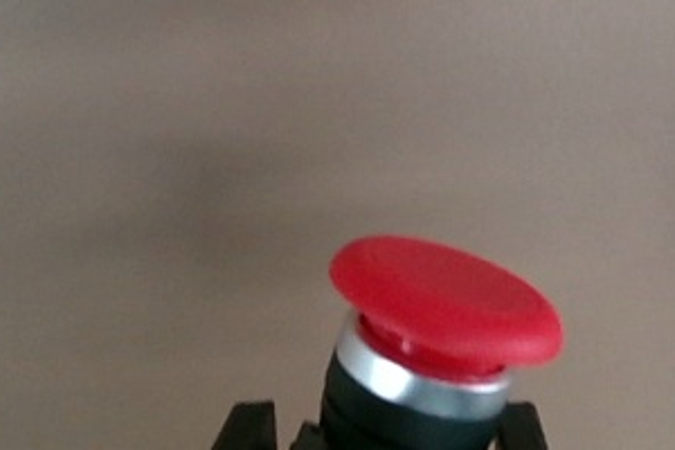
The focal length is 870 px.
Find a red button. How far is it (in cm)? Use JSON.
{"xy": [448, 316], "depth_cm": 12.7}
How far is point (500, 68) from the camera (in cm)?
29.9
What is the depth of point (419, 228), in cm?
31.4
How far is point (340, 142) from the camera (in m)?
0.305
